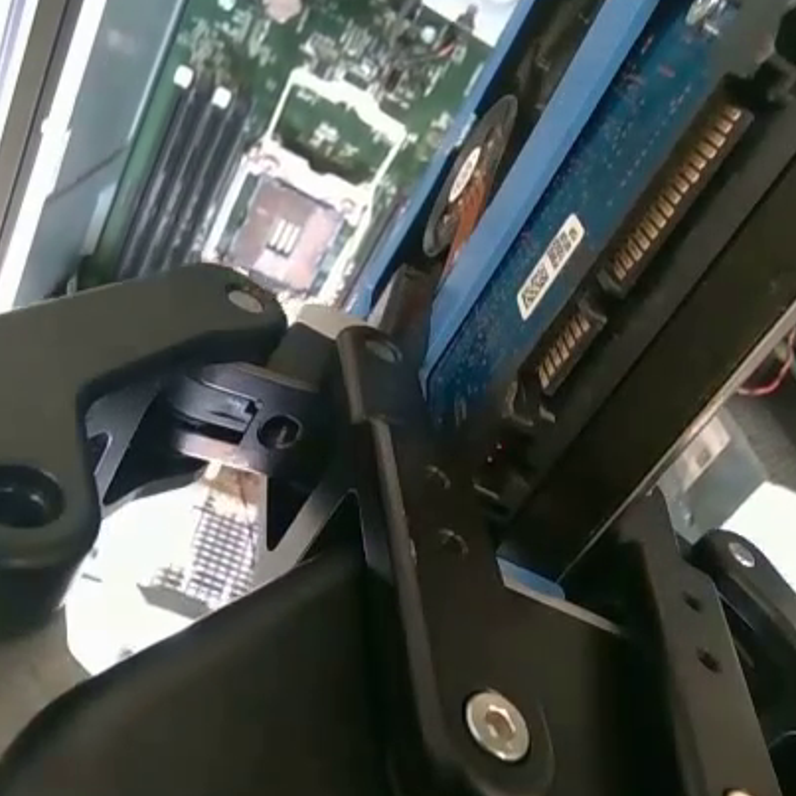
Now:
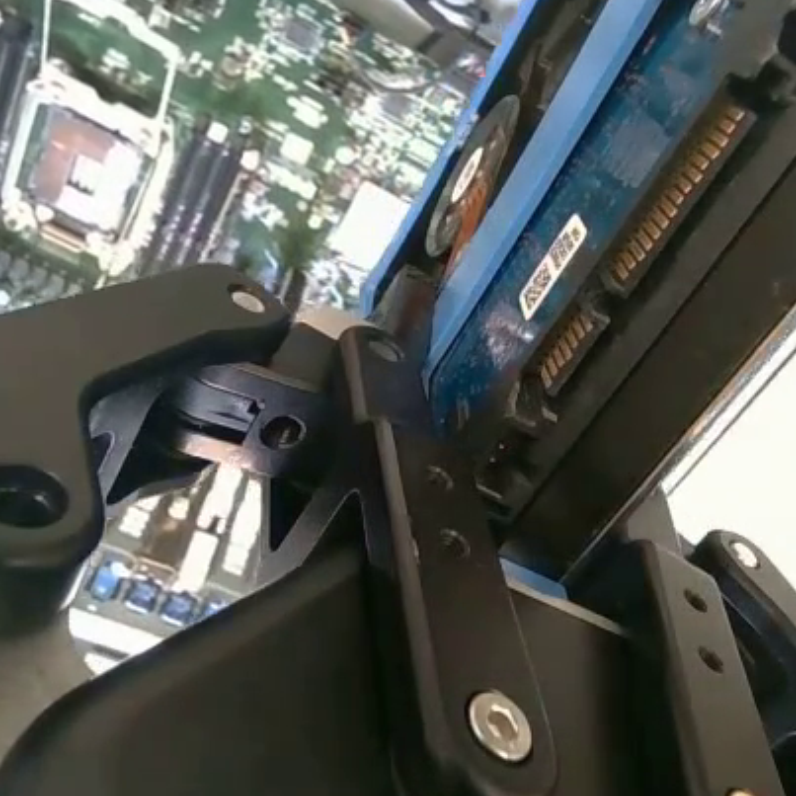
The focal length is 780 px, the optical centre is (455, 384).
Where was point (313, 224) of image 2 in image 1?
hidden
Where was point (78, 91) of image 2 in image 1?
[290, 164]
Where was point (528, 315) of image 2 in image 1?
moved
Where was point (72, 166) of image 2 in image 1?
[272, 231]
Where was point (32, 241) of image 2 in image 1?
hidden
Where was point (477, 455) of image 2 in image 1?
on the gripper
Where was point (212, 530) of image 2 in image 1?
hidden
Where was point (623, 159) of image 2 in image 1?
moved
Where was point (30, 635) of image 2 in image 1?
on the gripper
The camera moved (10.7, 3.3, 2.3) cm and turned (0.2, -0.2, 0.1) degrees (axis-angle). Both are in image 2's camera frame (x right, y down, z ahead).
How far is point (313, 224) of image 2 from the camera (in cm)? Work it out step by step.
In image 1: hidden, so can't triangulate
Depth ≈ 44.3 cm
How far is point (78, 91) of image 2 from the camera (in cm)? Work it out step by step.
In image 1: (290, 164)
Lens distortion: small
Without the rotation = (290, 164) rotated by (-0.2, 0.2, -0.1) degrees = (293, 167)
Parallax in x = 293 - 78 = 215 px
Pixels from centre = 293 - 455 = -162 px
Depth = (focal length × move right - pixels from centre × move ahead) / parallax = (780 × 10.7 - (-162) × 2.3) / 215 = (8346 - (-372.6)) / 215 = 8718.6 / 215 = 40.6 cm
